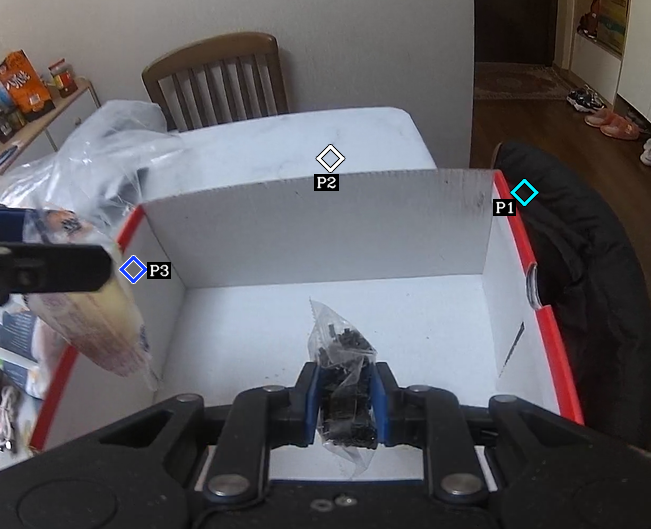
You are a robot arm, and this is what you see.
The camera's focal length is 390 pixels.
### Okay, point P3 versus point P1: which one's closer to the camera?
Point P3

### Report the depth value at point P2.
486 millimeters

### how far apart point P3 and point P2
291 millimeters

